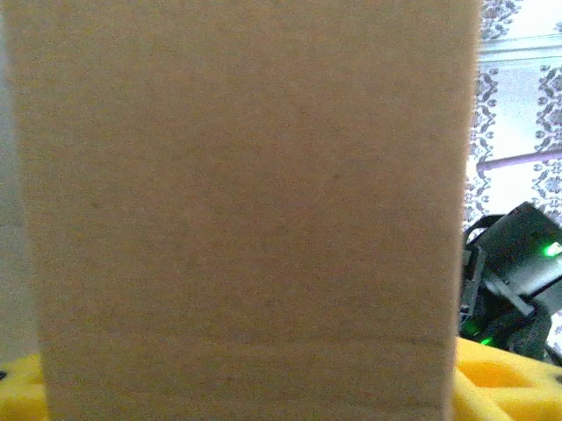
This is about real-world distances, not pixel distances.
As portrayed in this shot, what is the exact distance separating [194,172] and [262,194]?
0.010m

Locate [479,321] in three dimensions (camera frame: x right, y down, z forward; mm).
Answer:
(158, 83, 264)

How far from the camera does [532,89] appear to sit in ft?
2.022

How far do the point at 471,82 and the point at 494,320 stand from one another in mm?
278

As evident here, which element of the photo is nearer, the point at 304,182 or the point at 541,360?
the point at 304,182

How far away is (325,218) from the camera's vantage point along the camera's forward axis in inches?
1.96

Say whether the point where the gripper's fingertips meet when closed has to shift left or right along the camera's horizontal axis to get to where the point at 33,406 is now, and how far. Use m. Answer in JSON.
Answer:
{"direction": "left", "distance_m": 0.043}

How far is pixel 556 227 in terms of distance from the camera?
0.232 metres

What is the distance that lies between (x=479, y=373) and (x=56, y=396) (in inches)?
3.14

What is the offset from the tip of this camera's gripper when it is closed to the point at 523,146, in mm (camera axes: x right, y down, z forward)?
(449, -155, 524)

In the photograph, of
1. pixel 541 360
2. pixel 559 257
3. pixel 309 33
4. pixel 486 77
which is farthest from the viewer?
pixel 486 77

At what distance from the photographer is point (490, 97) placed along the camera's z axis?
639mm

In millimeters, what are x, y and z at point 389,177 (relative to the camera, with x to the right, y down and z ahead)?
(16, -5, 48)

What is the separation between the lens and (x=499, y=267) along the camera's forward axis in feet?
0.812

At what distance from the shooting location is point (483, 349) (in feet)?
0.243

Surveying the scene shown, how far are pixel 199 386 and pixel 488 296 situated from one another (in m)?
0.272

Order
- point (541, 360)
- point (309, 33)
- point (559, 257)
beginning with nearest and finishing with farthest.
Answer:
point (309, 33) < point (559, 257) < point (541, 360)

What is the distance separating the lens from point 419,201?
4.9cm

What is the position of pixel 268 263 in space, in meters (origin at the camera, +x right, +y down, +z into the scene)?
(-0.001, 0.007, 0.051)

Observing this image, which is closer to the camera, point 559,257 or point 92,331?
point 92,331

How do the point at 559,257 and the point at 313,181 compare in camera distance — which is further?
the point at 559,257

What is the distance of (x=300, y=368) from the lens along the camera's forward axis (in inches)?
2.08

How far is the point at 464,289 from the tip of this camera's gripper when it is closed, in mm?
151

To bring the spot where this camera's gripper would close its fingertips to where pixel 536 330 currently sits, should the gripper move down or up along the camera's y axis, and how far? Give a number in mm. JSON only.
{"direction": "down", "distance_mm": 51}

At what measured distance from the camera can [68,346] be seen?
0.179 ft

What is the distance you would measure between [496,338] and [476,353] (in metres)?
0.232
